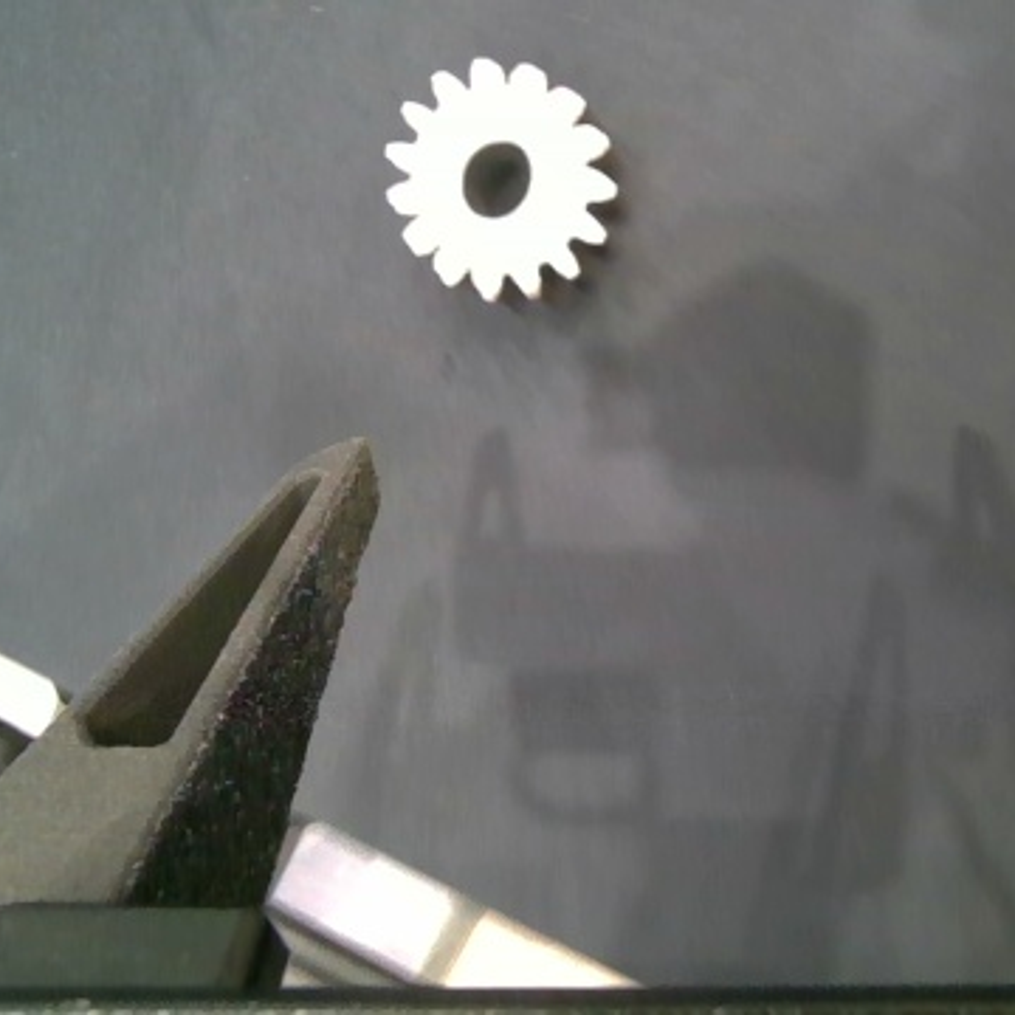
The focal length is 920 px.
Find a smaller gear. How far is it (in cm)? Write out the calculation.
Pixel: (500, 181)
Edge pixels: (426, 254), (579, 101)
Apparent size = sqrt((579 - 426)^2 + (254 - 101)^2) = 216 px
Real size ≈ 4.0 cm
Depth = focal length * real size / apparent size = 920 * 4.0 / 216 = 17.0 cm
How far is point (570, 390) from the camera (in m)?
0.200
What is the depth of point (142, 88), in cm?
19.7
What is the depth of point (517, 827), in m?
0.222
